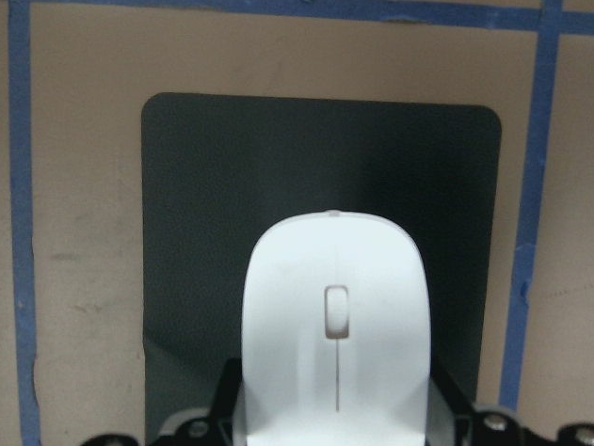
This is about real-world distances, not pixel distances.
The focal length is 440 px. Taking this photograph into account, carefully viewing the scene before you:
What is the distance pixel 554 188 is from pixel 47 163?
9.31 inches

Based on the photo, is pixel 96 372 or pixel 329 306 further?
pixel 96 372

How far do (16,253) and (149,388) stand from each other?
0.090m

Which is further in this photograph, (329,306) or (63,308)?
(63,308)

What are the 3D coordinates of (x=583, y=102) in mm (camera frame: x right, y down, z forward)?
(132, -56, 200)

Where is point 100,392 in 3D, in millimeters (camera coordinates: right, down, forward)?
(-97, 84, 216)

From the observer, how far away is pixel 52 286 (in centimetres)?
20.9

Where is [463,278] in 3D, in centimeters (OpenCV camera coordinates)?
(8.0, 2.6, 20.9)

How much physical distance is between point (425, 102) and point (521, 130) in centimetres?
4.7

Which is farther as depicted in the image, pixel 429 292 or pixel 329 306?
pixel 429 292

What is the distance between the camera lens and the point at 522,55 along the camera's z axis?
19.7 cm

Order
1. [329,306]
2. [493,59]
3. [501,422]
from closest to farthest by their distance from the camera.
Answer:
[501,422], [329,306], [493,59]

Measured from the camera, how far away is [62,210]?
20.4cm

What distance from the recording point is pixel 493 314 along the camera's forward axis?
21.2 cm

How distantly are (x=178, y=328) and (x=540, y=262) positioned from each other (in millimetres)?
177

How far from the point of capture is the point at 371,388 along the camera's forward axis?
0.443ft

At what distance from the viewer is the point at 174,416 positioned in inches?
8.52

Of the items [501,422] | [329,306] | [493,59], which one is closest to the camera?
[501,422]

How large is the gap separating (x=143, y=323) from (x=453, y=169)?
6.43 inches

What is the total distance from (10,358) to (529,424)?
0.853 ft

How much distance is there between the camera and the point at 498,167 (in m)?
0.203

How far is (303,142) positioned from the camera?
0.200 meters

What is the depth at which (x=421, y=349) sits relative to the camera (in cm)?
13.5
